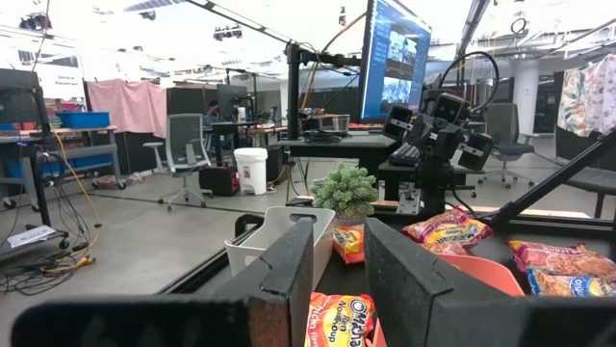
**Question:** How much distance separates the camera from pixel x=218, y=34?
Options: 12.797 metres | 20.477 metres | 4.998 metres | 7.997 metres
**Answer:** 4.998 metres

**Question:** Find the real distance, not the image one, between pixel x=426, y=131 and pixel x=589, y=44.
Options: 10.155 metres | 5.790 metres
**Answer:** 5.790 metres

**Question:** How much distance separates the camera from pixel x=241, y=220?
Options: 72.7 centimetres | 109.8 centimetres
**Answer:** 72.7 centimetres

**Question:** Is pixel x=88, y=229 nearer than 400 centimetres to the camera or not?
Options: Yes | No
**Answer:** Yes

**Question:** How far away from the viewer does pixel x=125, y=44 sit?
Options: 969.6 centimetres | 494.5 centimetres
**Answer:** 494.5 centimetres

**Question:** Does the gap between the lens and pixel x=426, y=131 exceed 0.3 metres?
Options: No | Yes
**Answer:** Yes

